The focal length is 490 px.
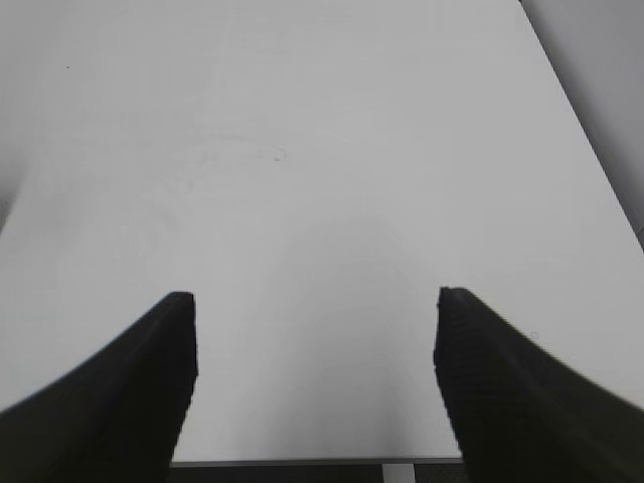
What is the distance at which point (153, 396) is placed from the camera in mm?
92

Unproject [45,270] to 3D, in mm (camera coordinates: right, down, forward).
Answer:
(-216, 36, 386)

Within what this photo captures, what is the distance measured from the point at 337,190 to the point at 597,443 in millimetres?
393

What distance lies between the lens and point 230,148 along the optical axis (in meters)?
0.47

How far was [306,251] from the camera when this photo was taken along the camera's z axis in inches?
16.13

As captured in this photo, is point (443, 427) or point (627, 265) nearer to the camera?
point (443, 427)

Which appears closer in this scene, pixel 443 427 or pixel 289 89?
pixel 443 427

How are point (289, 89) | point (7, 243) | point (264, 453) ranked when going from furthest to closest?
point (289, 89), point (7, 243), point (264, 453)

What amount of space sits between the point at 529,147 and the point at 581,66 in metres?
0.16

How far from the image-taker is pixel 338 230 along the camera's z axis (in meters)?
0.42

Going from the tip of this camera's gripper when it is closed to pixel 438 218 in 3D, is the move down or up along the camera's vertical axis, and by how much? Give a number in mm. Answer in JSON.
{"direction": "up", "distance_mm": 29}

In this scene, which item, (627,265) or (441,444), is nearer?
(441,444)

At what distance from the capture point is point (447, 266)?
0.41 metres

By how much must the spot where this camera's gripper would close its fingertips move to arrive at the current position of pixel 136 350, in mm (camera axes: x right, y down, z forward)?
(-32, -3, -32)

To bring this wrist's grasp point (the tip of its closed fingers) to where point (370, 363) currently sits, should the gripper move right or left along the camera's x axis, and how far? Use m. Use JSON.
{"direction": "right", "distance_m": 0.035}

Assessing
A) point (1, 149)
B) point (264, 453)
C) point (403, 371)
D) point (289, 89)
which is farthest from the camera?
point (289, 89)

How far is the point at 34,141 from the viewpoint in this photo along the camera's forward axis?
46.6 centimetres

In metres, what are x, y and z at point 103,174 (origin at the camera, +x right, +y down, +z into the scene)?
(-0.199, -0.044, 0.447)

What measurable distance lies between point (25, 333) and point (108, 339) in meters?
0.06

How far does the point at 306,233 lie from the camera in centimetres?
42.0

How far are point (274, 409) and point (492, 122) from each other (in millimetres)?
361

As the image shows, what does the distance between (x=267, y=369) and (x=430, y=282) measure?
14.6cm

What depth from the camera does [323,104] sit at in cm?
52.0

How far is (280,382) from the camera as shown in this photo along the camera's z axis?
13.52 inches

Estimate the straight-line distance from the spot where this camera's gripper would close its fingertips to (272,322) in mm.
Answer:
257

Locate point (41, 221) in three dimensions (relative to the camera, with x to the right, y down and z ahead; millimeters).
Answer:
(-234, -1, 412)

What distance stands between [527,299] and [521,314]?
0.02m
